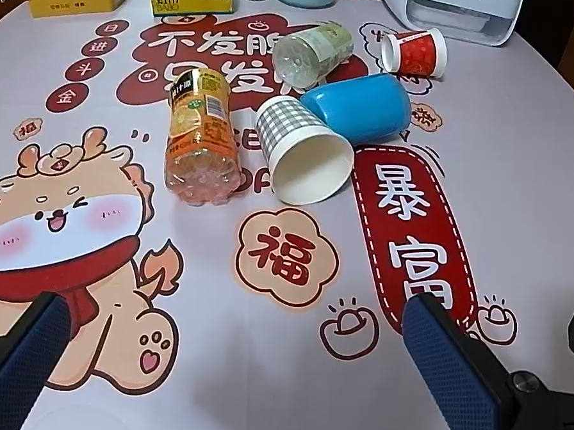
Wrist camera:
If the grey-checked paper cup located at [301, 151] were slid straight toward the red paper cup located at [416, 52], would it move left or right across the image?
=> right
In top-left-origin pixel coordinates, is the y of the grey-checked paper cup located at [301, 151] minus the y of the red paper cup located at [416, 52] positive or negative?
=> positive
A crop window starts centred on the image; to bring it closer to the red paper cup located at [416, 52], should it slide right or left?
=> right
Suppose the gripper picks items starting from the bottom of the frame and working up. Which of the grey-checked paper cup located at [301, 151] or the red paper cup located at [416, 52] does it pick first?
=> the grey-checked paper cup
Looking at a see-through print of this image from behind, is the blue plastic cup located at [359, 107] to the left or right of the orange juice bottle located at [202, 137]?
=> left
Would sliding the blue plastic cup located at [359, 107] a little leftward in the image bring it nearer to the orange juice bottle located at [202, 137]?
=> yes
